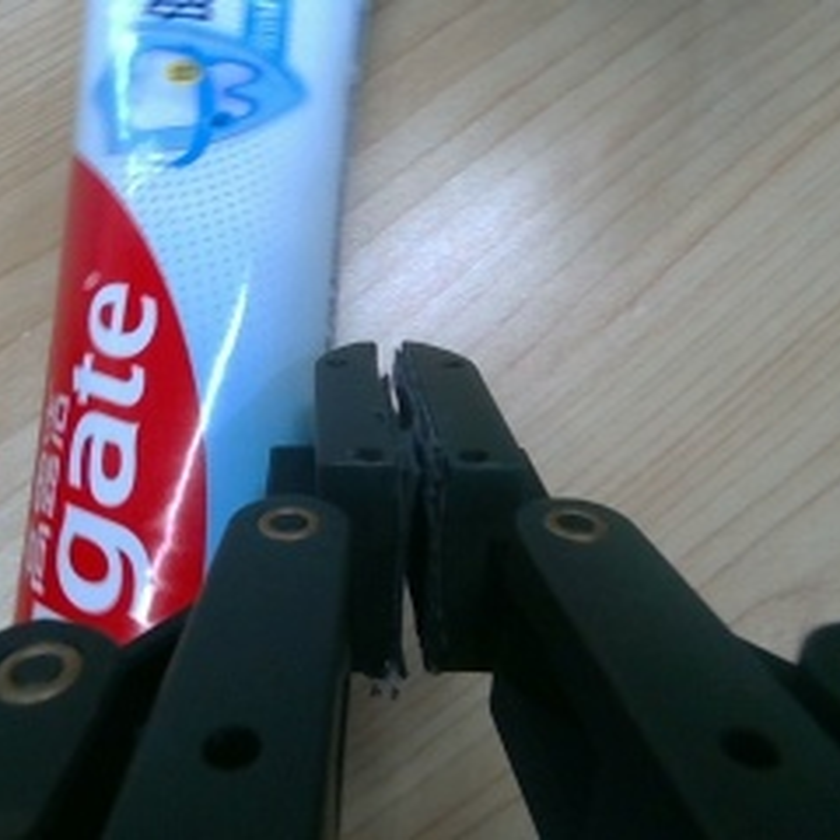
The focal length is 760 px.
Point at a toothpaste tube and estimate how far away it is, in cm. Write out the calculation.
Position in the image: (211, 106)
Edges: (61, 298), (328, 330)
Apparent size = √((328 - 61)² + (330 - 298)²) = 269 px
Actual size ≈ 3.8 cm
Distance from the camera = focal length · actual size / apparent size = 760 · 3.8 / 269 = 10.7 cm
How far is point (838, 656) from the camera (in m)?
0.06
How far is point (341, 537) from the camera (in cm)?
7.3
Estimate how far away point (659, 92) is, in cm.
14.8
